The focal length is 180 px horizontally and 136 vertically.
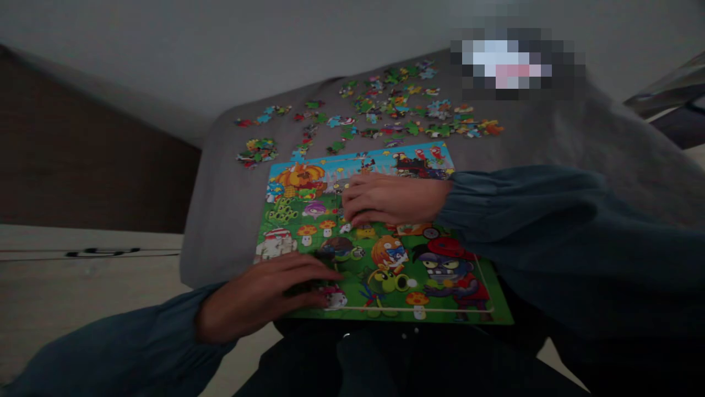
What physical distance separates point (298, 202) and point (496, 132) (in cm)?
33.0

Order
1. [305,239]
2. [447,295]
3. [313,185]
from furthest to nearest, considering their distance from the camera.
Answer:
[313,185], [305,239], [447,295]

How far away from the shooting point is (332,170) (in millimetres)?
296

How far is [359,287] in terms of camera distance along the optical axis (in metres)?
0.211

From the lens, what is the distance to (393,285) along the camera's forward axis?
205mm

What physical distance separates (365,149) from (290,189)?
0.154 m

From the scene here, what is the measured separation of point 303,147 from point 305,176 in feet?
0.277

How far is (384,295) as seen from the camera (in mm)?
202

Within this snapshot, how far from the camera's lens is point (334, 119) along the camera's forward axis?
0.340m

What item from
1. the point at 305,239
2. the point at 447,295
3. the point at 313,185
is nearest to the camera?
the point at 447,295

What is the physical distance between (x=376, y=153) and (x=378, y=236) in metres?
0.177

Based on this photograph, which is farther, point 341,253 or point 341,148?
point 341,148

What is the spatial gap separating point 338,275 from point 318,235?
2.96 inches

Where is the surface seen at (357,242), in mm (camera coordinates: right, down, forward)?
(-1, 76, 236)

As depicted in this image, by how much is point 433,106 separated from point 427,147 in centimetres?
10.6

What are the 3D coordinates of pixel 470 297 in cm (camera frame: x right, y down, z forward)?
(11.8, 13.6, 18.5)

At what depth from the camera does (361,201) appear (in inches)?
7.08

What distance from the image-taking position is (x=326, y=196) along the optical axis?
0.275m

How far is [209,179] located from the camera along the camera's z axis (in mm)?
341

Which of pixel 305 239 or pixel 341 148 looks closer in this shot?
pixel 305 239

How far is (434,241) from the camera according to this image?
0.217 m

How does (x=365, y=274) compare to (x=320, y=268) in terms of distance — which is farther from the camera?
(x=365, y=274)

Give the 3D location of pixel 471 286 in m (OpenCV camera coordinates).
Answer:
(0.122, 0.124, 0.188)
